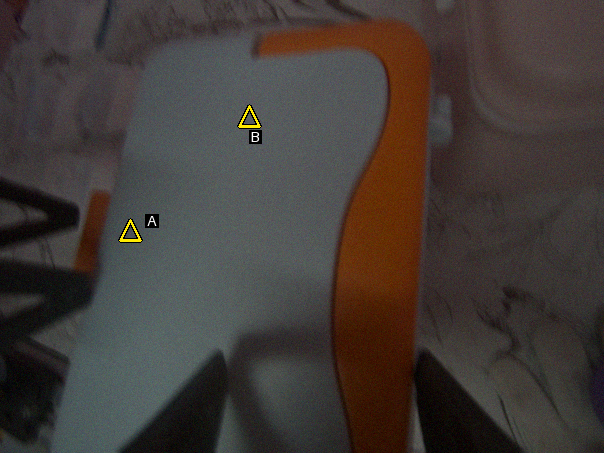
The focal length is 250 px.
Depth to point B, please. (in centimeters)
11.5
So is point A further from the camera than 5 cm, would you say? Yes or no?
Yes
